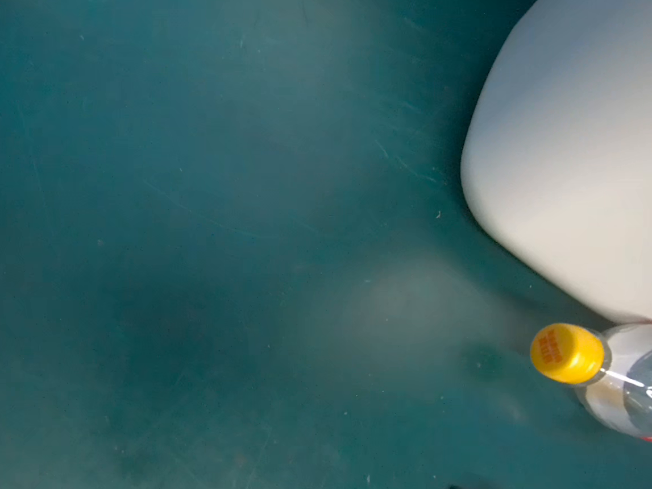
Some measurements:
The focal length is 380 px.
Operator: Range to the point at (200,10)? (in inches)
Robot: 9.8 in
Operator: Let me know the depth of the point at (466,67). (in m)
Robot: 0.332 m
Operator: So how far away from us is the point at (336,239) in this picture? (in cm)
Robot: 24.1 cm
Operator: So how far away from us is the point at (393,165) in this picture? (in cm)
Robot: 27.6 cm
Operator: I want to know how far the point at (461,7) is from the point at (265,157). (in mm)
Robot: 215 mm
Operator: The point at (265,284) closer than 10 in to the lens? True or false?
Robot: True
